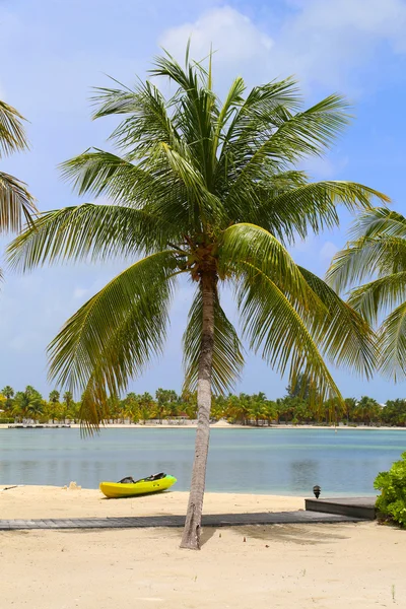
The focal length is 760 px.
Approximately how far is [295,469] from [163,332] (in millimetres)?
37729

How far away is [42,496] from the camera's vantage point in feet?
76.4

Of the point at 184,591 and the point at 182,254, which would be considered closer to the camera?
the point at 184,591

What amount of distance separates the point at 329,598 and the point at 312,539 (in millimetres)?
3911

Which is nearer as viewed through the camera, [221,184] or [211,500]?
[221,184]

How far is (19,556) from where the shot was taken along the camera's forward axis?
9.58 metres

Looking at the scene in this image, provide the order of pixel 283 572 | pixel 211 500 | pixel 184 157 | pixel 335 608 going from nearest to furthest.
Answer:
pixel 335 608 → pixel 283 572 → pixel 184 157 → pixel 211 500

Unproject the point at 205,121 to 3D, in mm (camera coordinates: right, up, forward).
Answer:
(38, 2744, 11383)

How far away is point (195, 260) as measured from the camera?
1142 centimetres

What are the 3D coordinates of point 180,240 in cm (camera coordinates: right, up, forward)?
(-35, 99, 1166)

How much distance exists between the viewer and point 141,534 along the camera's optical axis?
37.4 feet

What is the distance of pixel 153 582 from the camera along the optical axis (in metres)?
8.19

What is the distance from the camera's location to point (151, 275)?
37.0 feet

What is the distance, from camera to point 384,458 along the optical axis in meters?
64.0

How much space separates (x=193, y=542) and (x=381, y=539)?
115 inches

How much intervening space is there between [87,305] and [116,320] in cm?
48

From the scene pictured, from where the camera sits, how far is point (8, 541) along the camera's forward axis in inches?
417

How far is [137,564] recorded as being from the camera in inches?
360

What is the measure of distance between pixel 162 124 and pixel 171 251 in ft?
6.11

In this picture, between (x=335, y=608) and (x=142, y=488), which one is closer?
(x=335, y=608)

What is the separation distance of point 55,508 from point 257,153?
11966 mm

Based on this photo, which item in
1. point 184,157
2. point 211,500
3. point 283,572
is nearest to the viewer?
point 283,572

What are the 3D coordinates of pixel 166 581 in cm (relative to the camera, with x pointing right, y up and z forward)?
(-39, -300, 824)
